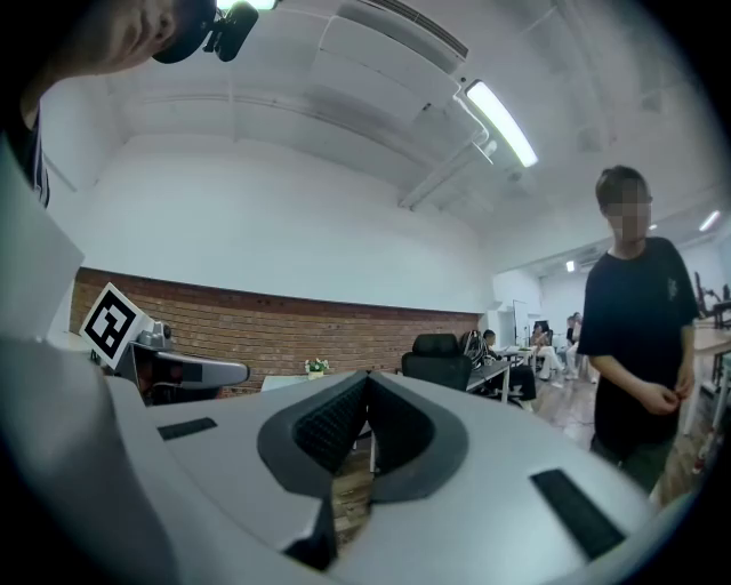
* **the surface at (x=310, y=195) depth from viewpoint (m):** 1.53
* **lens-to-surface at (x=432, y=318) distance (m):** 2.15
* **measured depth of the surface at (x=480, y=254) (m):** 2.80
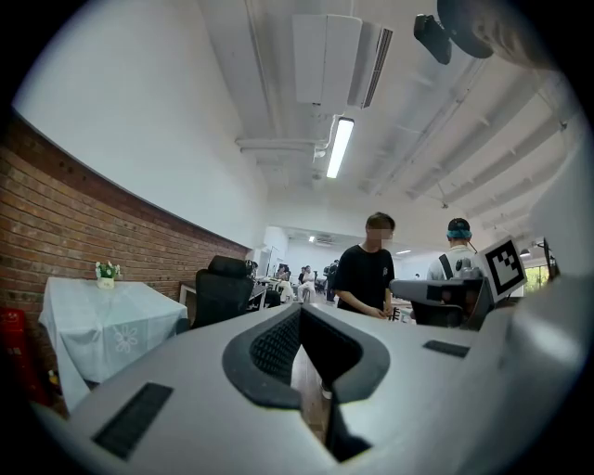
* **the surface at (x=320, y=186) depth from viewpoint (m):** 3.34
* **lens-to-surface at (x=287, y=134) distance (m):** 2.05
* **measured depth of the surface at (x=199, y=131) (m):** 1.03
